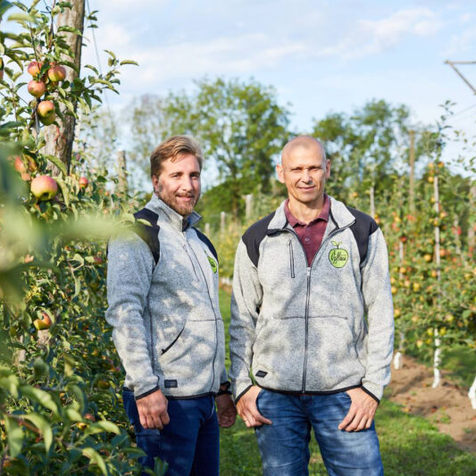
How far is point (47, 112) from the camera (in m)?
2.090
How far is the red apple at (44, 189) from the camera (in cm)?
158.5
